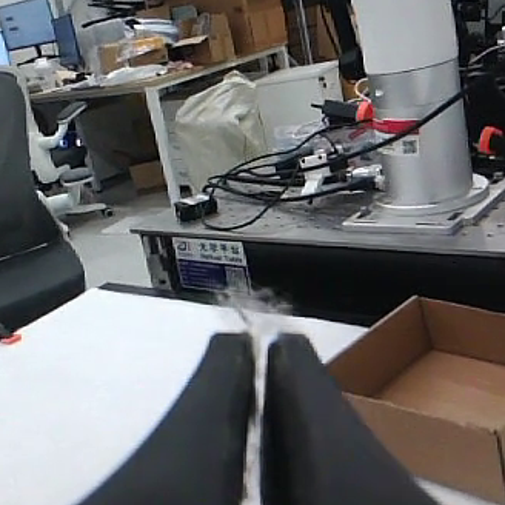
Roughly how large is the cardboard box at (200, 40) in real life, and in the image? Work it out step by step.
Actual span ≈ 29.8 cm
Opposite edges: (173, 47), (232, 34)
Span in pixels = √((232 - 173)² + (47 - 34)²) = 60 px
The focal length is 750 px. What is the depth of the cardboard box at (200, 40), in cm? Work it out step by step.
Depth = focal length · actual span / span in pixels = 750 · 29.8 / 60 = 372.5 cm
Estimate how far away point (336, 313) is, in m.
0.801
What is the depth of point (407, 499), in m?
0.077
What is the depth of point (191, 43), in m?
3.696
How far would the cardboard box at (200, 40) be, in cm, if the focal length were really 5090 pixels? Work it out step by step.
Depth = focal length · actual span / span in pixels = 5090 · 29.8 / 60 = 2528.0 cm
